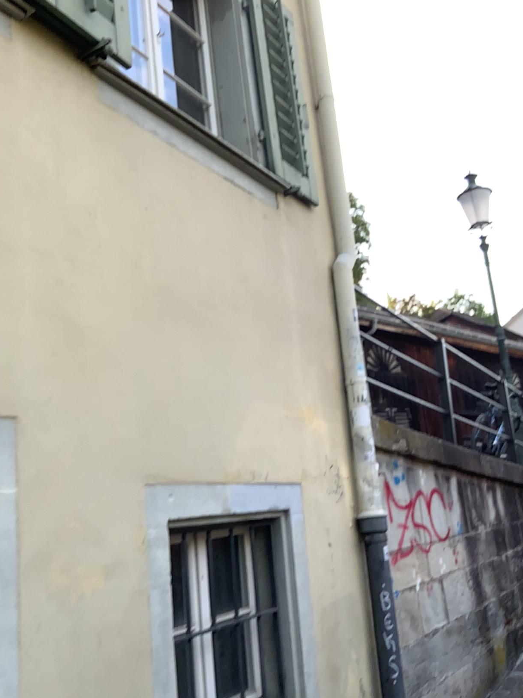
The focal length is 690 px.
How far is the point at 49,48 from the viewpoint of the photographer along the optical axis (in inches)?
89.5

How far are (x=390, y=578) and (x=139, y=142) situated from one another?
7.94 ft

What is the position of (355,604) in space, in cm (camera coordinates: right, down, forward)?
(44, 118, 319)

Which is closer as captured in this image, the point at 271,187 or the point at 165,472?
the point at 165,472

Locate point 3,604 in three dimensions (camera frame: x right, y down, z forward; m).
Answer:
(-0.63, 0.63, 1.71)

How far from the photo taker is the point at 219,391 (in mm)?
2702

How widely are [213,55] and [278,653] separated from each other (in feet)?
9.23

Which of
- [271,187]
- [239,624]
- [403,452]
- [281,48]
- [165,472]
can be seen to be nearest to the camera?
[165,472]

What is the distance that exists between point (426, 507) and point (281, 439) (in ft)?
5.86

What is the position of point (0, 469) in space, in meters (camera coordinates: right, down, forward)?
(-0.66, 0.31, 1.78)

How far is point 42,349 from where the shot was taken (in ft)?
6.51

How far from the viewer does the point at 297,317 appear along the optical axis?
3400 millimetres

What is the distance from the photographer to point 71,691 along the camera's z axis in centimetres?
183

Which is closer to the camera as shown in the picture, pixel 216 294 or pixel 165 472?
pixel 165 472

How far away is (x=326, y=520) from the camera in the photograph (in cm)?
318

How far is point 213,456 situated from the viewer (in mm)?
2585

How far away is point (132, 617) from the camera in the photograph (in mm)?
2068

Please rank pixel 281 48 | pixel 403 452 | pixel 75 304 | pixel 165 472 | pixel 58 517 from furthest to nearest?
1. pixel 403 452
2. pixel 281 48
3. pixel 165 472
4. pixel 75 304
5. pixel 58 517

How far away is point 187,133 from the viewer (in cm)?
285

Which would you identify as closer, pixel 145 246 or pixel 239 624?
pixel 145 246

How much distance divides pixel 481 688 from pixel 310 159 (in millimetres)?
3682

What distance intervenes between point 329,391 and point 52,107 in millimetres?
1883

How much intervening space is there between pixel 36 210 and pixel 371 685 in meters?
2.56
